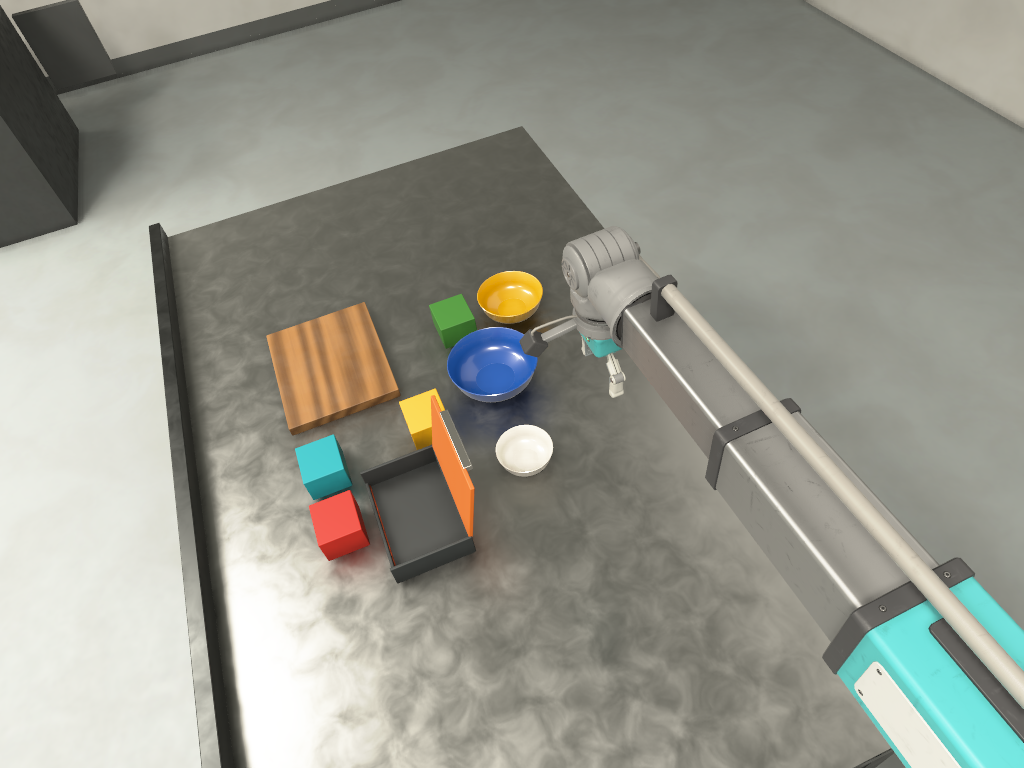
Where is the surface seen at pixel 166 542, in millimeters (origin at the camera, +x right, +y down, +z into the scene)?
(-1137, 522, 2360)

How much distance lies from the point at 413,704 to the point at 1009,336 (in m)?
2.470

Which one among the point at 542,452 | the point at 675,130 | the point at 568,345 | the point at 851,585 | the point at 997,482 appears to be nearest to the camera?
the point at 851,585

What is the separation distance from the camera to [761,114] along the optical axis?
3575 millimetres

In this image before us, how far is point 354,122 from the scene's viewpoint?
12.906 feet

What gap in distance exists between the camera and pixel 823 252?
2905 mm

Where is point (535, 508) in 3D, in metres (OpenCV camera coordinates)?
(0.044, 0.231, 1.333)

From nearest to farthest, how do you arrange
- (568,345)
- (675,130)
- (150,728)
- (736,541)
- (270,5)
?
(736,541)
(568,345)
(150,728)
(675,130)
(270,5)

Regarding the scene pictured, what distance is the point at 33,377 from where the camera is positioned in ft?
9.581

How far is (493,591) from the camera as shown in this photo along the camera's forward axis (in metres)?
1.238

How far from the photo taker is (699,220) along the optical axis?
122.47 inches

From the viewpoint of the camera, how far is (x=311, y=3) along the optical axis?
469.8 centimetres

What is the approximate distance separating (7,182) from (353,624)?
3.243 meters

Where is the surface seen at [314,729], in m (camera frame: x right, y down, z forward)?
(-0.310, 0.542, 1.125)

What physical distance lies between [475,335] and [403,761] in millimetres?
826

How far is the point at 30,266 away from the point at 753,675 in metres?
3.654

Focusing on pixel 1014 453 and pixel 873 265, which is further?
pixel 873 265

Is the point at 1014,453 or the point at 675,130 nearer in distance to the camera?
the point at 1014,453

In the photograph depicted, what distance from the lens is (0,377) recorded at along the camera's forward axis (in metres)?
2.941

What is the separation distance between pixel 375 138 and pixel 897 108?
2.620 metres

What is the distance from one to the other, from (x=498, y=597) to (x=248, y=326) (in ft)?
3.075

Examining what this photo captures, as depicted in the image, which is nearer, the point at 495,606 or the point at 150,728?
the point at 495,606

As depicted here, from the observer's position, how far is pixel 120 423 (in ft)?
8.899
